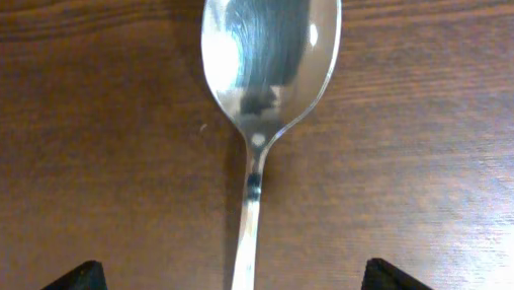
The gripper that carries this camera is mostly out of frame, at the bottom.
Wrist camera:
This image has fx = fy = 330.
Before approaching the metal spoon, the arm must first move 0.01 metres to the right and 0.07 metres up.
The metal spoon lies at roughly 0.10 metres from the camera.
